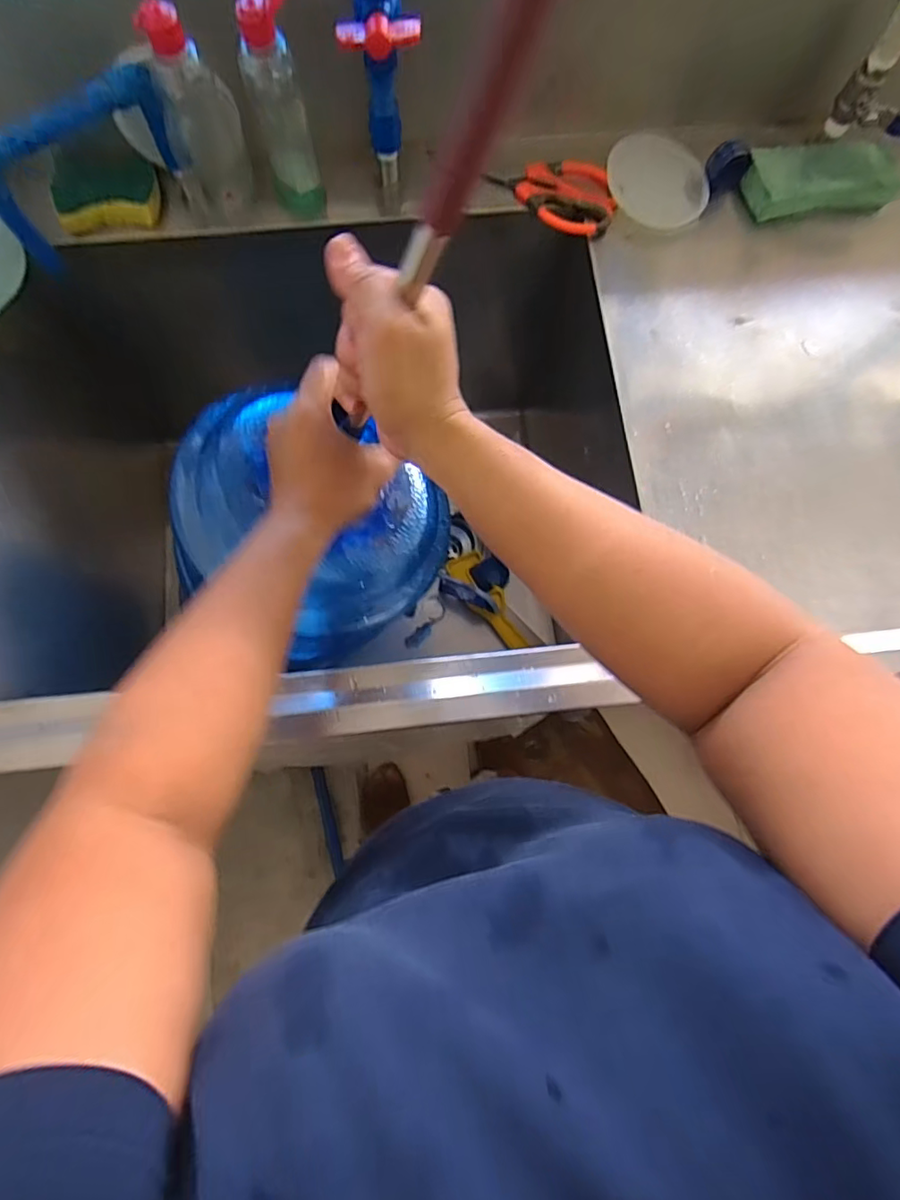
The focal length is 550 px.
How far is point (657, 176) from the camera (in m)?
0.567
